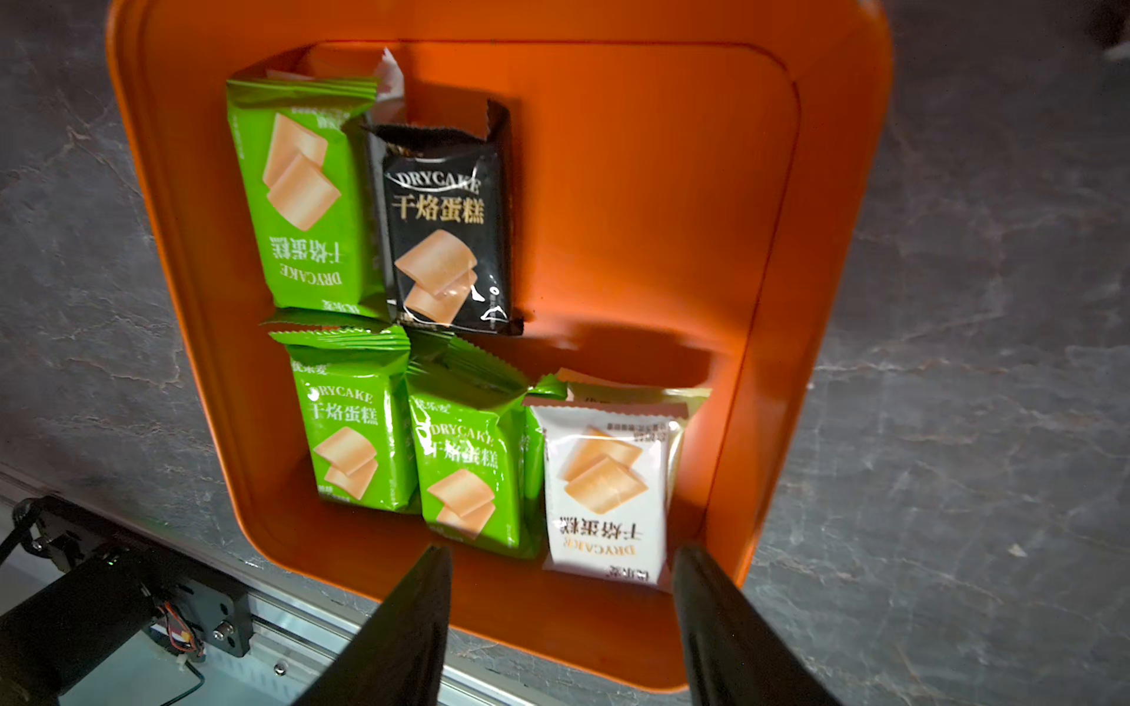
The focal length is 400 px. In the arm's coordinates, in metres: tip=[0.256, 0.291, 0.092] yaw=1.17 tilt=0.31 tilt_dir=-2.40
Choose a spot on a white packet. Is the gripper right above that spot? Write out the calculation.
White packet: pixel (606, 442)
Spot straight below the gripper: (599, 452)
Offset right in the image ≈ 0.003 m
Offset up in the image ≈ 0.004 m
Image right, in the arm's axes = (cos(yaw), sin(yaw)) = (cos(1.17), sin(1.17)) = (0.390, 0.921)
Image up, in the arm's axes = (-sin(yaw), cos(yaw)) = (-0.921, 0.390)
Move = offset right · image right + offset up · image up = 0.003 · (0.390, 0.921) + 0.004 · (-0.921, 0.390) = (-0.003, 0.004) m
Goal = tip + move = (0.256, 0.291) + (-0.003, 0.004) = (0.253, 0.295) m
Distance to move = √((-0.003)² + 0.004²) = 0.005 m
Lined up (within 0.02 m)? 0.005 < 0.02, so yes
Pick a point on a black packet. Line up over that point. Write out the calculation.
Black packet: pixel (437, 167)
Spot straight below the gripper: (599, 452)
Offset right in the image ≈ -0.059 m
Offset up in the image ≈ 0.088 m
Image right, in the arm's axes = (cos(yaw), sin(yaw)) = (cos(1.17), sin(1.17)) = (0.390, 0.921)
Image up, in the arm's axes = (-sin(yaw), cos(yaw)) = (-0.921, 0.390)
Move = offset right · image right + offset up · image up = -0.059 · (0.390, 0.921) + 0.088 · (-0.921, 0.390) = (-0.104, -0.020) m
Goal = tip + move = (0.256, 0.291) + (-0.104, -0.020) = (0.152, 0.271) m
Distance to move = √((-0.104)² + (-0.020)²) = 0.106 m
Lined up already (within 0.02 m)? 0.106 ≥ 0.02, so no
